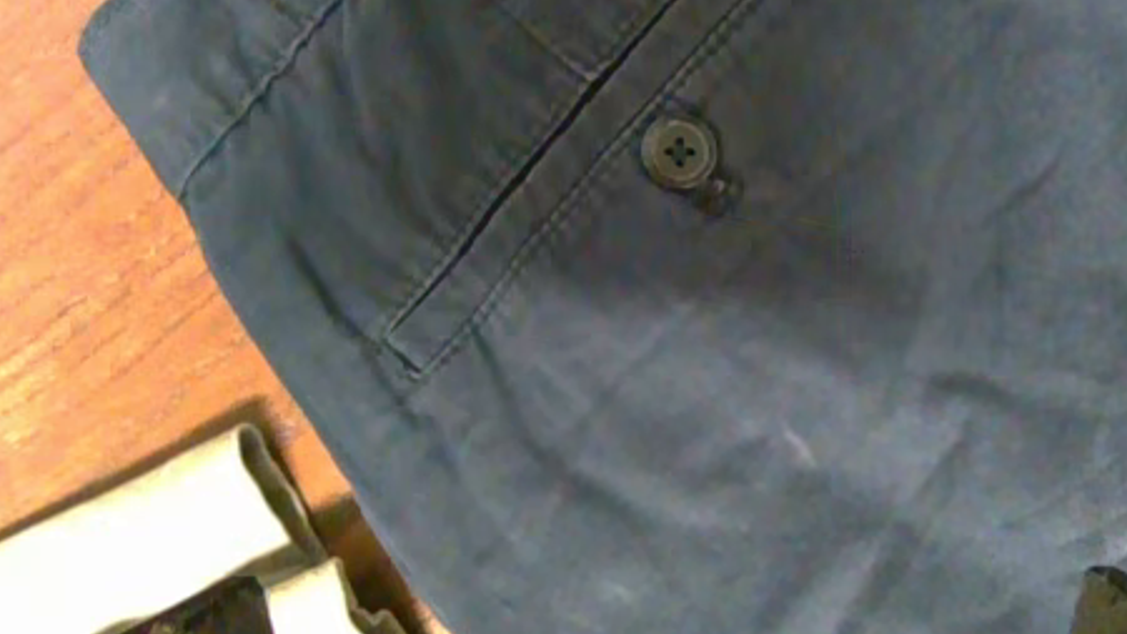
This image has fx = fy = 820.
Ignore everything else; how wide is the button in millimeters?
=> 15 mm.
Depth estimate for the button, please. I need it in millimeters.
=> 165 mm.
